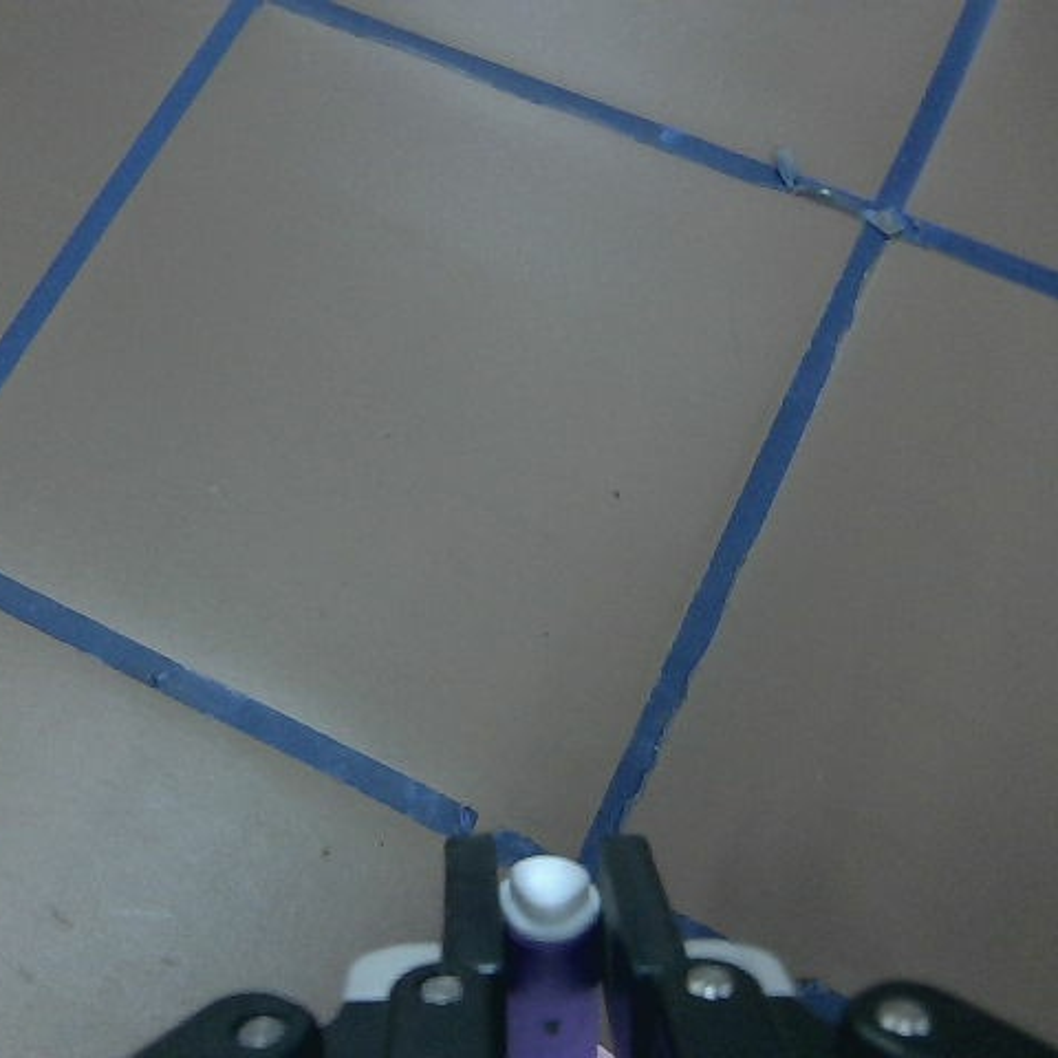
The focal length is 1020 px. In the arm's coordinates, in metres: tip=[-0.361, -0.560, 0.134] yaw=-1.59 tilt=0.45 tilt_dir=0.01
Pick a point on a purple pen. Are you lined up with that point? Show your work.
Purple pen: pixel (545, 893)
Where the gripper would land: (546, 899)
Error right in the picture ≈ -0.002 m
Error up in the picture ≈ 0.001 m
Picture right, in the arm's axes = (cos(yaw), sin(yaw)) = (cos(-1.59), sin(-1.59)) = (-0.019, -1.000)
Picture up, in the arm's axes = (-sin(yaw), cos(yaw)) = (1.000, -0.019)
Move = error right × picture right + error up × picture up = -0.002 × (-0.019, -1.000) + 0.001 × (1.000, -0.019) = (0.001, 0.002) m
Goal = tip + move = (-0.361, -0.560) + (0.001, 0.002) = (-0.360, -0.558) m
Length of the move = √(0.001² + 0.002²) = 0.002 m
Lined up (within 0.02 m)? 0.002 < 0.02, so yes
